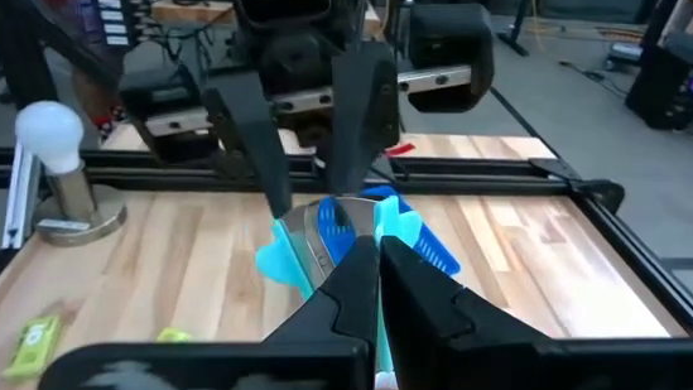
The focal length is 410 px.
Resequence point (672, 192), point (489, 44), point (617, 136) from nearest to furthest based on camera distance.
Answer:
1. point (489, 44)
2. point (672, 192)
3. point (617, 136)

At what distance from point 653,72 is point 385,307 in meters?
3.812

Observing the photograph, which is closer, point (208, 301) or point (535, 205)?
point (208, 301)

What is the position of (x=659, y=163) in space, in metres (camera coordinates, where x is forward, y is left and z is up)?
(2.497, -1.924, 0.194)

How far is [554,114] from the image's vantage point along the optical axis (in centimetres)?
295.1

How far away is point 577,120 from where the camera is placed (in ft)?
9.517

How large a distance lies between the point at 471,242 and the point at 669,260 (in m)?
1.807

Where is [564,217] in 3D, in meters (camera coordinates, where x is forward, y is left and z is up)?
(0.580, -0.309, -0.032)

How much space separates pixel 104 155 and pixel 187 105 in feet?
1.476

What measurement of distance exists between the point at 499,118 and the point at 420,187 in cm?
252.6

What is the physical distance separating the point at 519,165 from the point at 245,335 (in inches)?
19.18

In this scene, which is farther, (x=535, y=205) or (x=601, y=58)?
(x=601, y=58)

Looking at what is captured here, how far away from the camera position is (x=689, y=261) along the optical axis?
5.863 feet

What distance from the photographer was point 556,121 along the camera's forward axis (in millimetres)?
2855

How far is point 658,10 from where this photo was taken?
3446 mm

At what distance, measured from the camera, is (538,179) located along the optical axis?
627mm

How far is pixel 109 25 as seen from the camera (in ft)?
4.820

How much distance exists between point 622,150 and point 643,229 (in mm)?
838

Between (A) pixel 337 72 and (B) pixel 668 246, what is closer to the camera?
(A) pixel 337 72

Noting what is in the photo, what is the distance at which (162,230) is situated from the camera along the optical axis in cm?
49.8

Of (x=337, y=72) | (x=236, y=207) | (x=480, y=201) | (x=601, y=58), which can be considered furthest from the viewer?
(x=601, y=58)

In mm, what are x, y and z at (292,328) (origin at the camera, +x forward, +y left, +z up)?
(62, 8, -20)

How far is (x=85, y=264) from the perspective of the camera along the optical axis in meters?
0.445
